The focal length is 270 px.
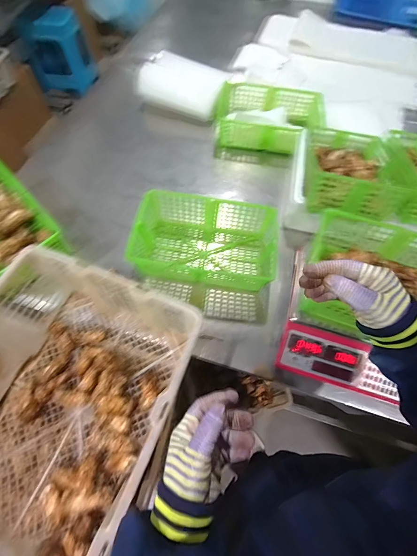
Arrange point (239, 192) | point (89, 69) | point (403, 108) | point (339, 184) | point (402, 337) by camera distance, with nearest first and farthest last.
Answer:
point (402, 337), point (339, 184), point (239, 192), point (403, 108), point (89, 69)

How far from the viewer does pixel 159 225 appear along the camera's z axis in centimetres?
77.0

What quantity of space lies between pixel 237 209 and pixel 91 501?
0.68 metres

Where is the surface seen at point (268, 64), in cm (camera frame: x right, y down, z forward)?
(25.0, -88.7, 110.7)

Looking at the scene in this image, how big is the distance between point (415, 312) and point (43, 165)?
3.941 feet

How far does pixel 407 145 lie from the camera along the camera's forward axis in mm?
777

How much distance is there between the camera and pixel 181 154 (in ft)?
2.92

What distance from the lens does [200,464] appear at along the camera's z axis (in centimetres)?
26.4

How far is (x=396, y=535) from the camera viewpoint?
0.18m

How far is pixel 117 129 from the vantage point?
1.07 metres

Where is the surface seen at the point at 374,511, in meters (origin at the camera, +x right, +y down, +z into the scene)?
(0.125, 0.175, 0.201)

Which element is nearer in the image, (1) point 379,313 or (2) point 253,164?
(1) point 379,313

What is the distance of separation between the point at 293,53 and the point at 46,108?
172.0 centimetres

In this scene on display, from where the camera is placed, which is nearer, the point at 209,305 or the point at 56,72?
the point at 209,305

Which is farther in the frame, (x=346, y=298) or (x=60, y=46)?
(x=60, y=46)

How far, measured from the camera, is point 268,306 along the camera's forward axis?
680 millimetres

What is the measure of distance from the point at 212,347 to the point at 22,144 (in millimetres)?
1883

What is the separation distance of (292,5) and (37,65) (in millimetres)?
1673

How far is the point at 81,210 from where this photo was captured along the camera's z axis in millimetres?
787

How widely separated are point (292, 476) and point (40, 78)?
8.635 feet

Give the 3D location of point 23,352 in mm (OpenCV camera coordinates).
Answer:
(-377, 153, 544)

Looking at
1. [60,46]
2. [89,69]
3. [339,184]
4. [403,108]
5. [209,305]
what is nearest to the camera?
[339,184]

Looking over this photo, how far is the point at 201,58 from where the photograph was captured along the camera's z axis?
1.35 m
